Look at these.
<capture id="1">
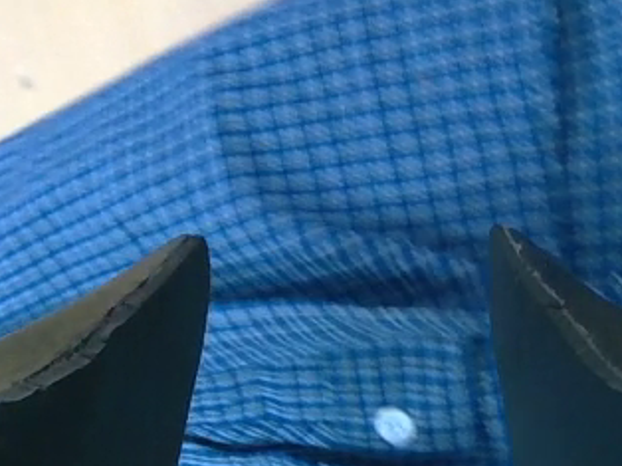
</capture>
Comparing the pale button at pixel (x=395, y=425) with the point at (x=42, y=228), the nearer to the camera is the pale button at pixel (x=395, y=425).
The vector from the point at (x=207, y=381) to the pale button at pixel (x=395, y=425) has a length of 0.07 m.
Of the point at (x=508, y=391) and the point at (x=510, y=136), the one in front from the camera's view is the point at (x=508, y=391).
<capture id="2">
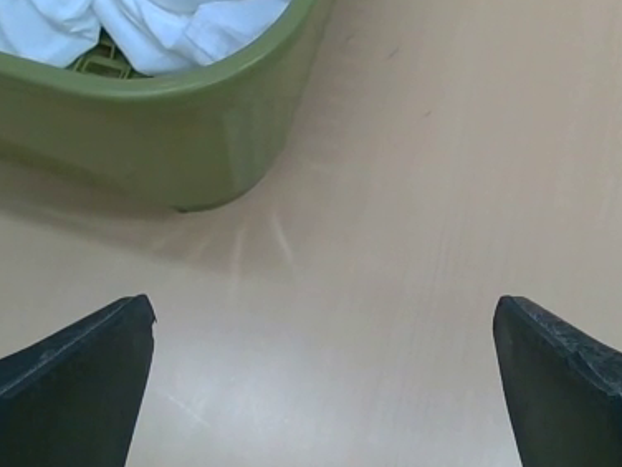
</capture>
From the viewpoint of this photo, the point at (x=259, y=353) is 0.38 m away.
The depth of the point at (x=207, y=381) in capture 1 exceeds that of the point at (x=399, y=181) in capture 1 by 0.05 m.
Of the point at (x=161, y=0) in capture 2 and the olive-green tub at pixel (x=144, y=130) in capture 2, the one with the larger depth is the point at (x=161, y=0) in capture 2.
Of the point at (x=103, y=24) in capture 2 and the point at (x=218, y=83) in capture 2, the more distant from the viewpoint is the point at (x=103, y=24) in capture 2.
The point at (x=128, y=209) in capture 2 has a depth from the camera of 0.41 m.
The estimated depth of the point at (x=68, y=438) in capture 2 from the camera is 0.11 m.
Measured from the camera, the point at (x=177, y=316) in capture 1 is 0.13 m away.
